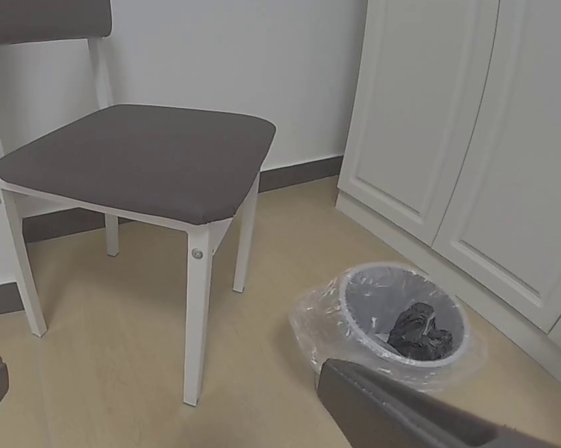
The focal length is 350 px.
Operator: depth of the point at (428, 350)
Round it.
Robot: 53 centimeters.
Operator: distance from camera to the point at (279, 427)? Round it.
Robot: 61 centimeters.
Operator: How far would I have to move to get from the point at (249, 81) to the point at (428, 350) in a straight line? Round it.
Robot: 90 centimeters.
